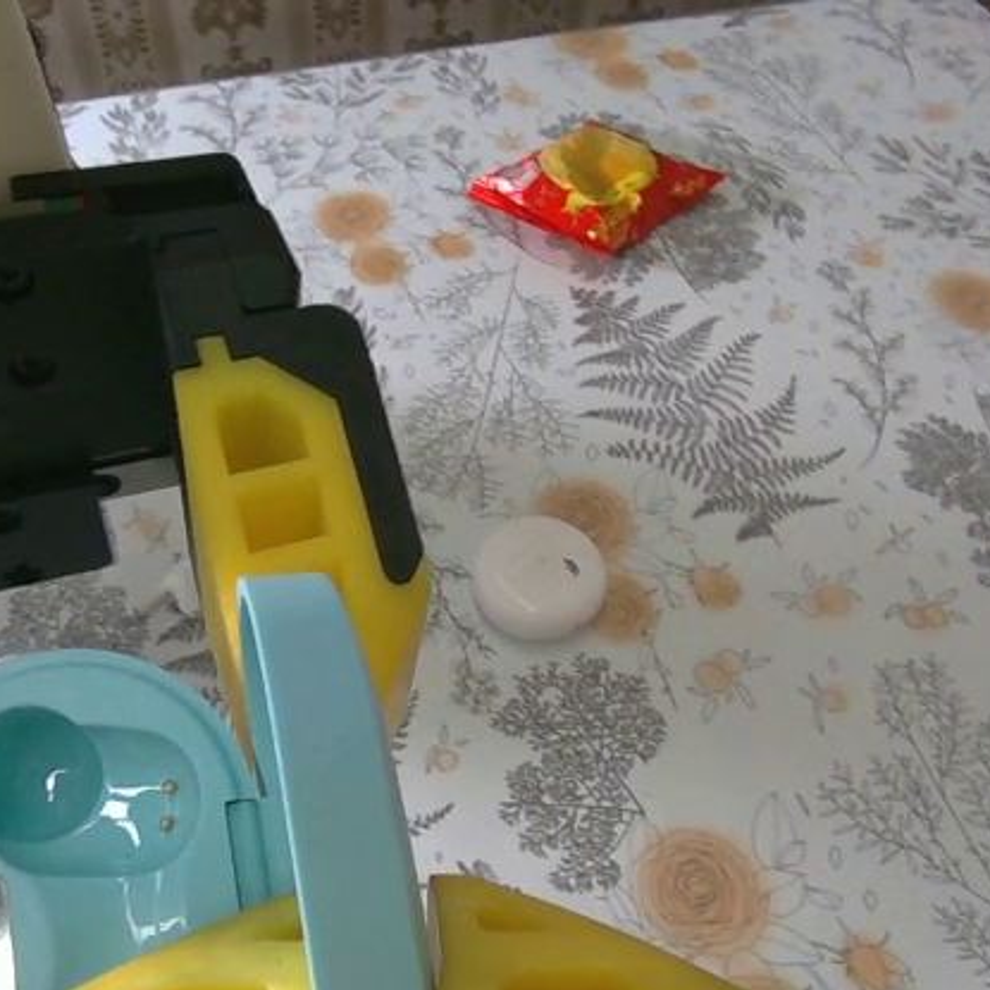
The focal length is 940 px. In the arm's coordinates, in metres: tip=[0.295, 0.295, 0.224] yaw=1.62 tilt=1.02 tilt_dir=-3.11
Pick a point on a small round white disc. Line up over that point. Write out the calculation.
Small round white disc: at (545, 576)
Where the gripper would land: (388, 926)
Error right in the picture ≈ 0.064 m
Error up in the picture ≈ 0.163 m
Picture right, in the arm's axes = (cos(yaw), sin(yaw)) = (cos(1.62), sin(1.62)) = (-0.049, 0.999)
Picture up, in the arm's axes = (-sin(yaw), cos(yaw)) = (-0.999, -0.049)
Move = error right × picture right + error up × picture up = 0.064 × (-0.049, 0.999) + 0.163 × (-0.999, -0.049) = (-0.166, 0.056) m
New position = tip + move = (0.295, 0.295) + (-0.166, 0.056) = (0.129, 0.351) m
Distance to move = √((-0.166)² + 0.056²) = 0.175 m
Lined up to begin with (within 0.02 m)? 0.175 ≥ 0.02, so no
